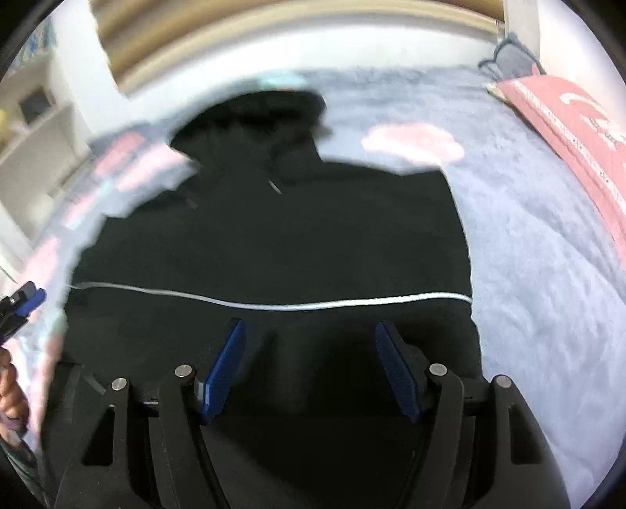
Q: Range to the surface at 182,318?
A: Roughly 16.5 centimeters
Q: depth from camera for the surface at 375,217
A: Roughly 19.2 centimeters
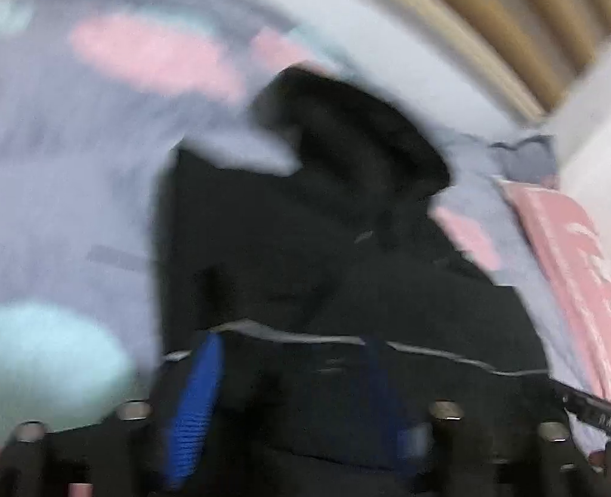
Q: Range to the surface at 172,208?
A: Roughly 21.6 centimeters
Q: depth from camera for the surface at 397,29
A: Roughly 73.5 centimeters
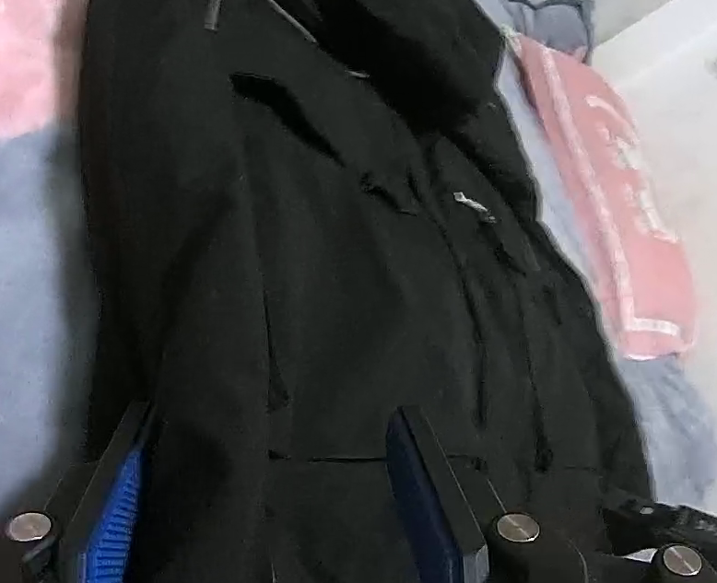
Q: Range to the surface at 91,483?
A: Roughly 8.3 centimeters
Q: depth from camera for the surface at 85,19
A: Roughly 17.8 centimeters
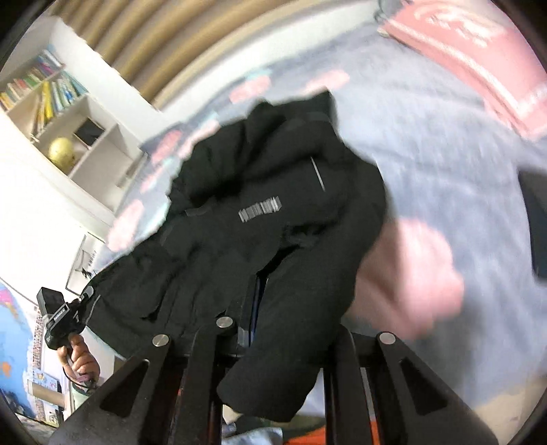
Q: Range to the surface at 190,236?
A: Roughly 37.5 centimeters
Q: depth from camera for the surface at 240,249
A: Roughly 28.4 centimeters
